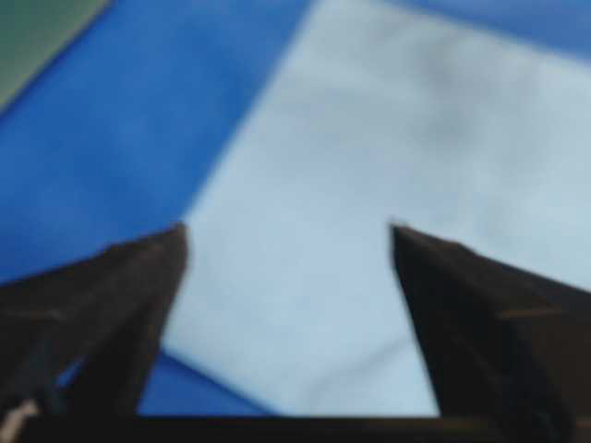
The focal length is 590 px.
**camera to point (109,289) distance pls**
11.0 centimeters

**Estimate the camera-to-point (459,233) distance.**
29.9 centimeters

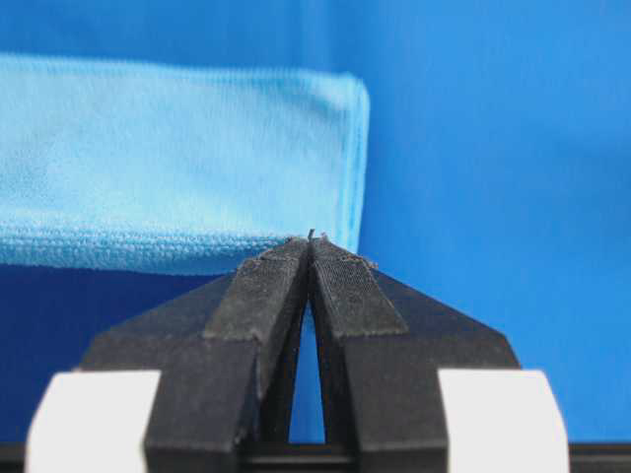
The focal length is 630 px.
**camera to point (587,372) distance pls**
19.5 centimeters

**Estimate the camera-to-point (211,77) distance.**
20.7 centimeters

